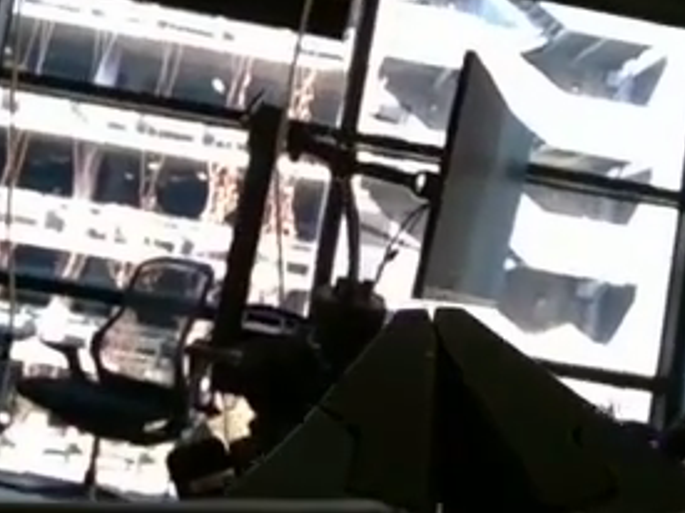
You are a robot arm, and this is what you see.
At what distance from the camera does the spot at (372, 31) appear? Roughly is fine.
11 feet
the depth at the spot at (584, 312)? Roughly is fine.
12 feet
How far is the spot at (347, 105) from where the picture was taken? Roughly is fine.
11 feet
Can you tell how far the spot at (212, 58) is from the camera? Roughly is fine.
11 feet
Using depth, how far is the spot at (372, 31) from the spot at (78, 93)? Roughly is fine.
4 feet
